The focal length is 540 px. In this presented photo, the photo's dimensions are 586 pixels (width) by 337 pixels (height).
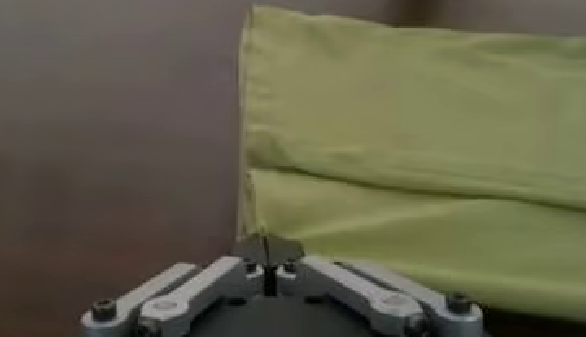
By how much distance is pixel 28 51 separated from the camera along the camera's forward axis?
40.2 cm

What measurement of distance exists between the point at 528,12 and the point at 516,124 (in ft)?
0.887

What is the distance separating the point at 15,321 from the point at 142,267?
0.057 meters

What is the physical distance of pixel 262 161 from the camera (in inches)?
12.44

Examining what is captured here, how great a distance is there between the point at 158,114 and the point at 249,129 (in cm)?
6.7

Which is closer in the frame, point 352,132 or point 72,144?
point 72,144

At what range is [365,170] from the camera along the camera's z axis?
0.327 metres

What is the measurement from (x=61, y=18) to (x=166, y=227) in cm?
28.6

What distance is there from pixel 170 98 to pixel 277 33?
0.413 feet

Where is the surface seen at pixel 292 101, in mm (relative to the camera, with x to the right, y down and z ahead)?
(-1, -48, 382)

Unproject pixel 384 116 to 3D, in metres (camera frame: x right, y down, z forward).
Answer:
(0.064, -0.037, 0.386)

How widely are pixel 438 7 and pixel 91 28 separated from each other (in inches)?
14.41

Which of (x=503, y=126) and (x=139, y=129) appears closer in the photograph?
(x=139, y=129)

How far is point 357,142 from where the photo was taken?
355 mm

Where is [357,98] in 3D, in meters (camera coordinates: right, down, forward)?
(0.046, -0.052, 0.397)

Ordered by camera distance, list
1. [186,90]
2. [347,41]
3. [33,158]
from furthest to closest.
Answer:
[347,41]
[186,90]
[33,158]

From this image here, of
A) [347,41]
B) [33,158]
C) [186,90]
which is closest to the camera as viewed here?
[33,158]

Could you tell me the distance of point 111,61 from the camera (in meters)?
0.406

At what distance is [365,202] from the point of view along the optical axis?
0.308m

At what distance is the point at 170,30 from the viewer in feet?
1.519

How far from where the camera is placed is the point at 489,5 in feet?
1.995

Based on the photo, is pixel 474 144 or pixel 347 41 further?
pixel 347 41

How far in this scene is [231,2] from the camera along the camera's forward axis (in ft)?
1.719
